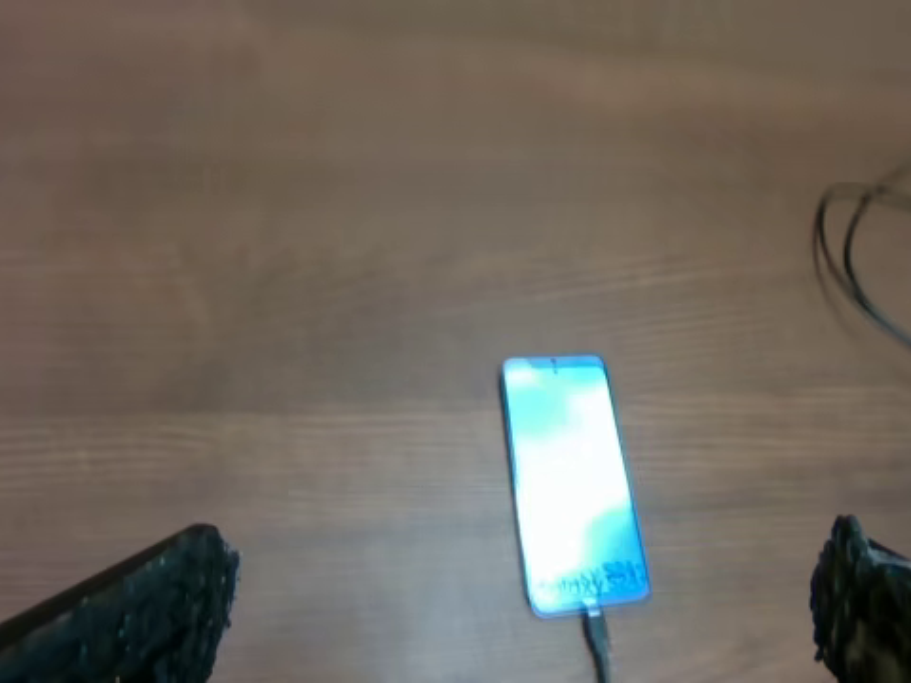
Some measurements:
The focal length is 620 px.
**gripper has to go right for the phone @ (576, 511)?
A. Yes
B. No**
A. Yes

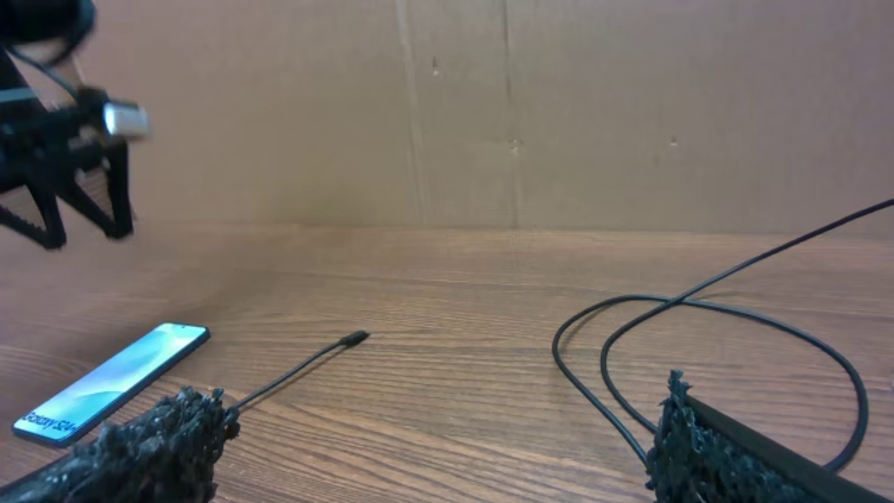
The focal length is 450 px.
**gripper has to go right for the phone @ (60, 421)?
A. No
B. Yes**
A. No

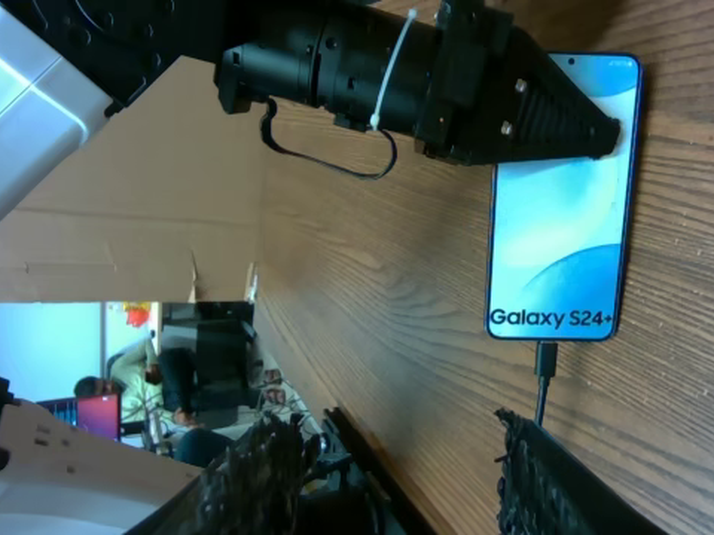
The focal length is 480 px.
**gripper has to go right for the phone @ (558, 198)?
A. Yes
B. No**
A. Yes

